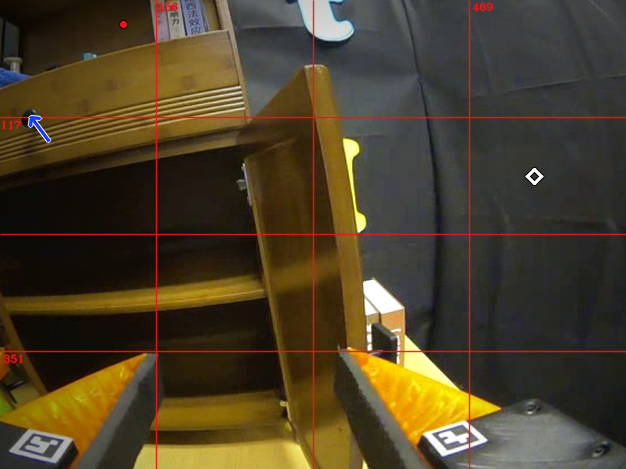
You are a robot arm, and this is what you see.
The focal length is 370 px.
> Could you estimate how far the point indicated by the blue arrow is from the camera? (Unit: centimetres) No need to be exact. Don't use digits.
Thirty-three centimetres.
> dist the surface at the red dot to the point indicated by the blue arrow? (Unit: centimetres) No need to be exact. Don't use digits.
Fifty-five centimetres.
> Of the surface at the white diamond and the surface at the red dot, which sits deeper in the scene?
The surface at the white diamond.
